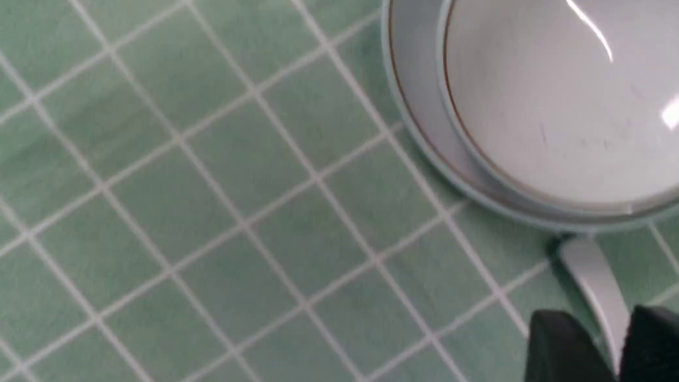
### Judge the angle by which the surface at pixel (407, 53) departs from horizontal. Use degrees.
21 deg

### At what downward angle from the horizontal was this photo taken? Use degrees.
84 deg

